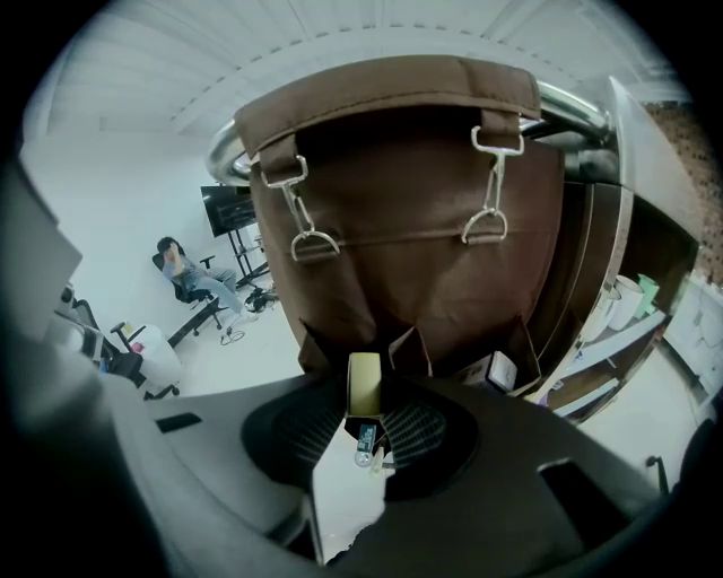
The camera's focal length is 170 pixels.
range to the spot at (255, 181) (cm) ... 10
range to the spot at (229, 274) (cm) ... 191
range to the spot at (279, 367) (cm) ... 125
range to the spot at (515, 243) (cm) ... 10
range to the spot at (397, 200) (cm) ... 9
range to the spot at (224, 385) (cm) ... 109
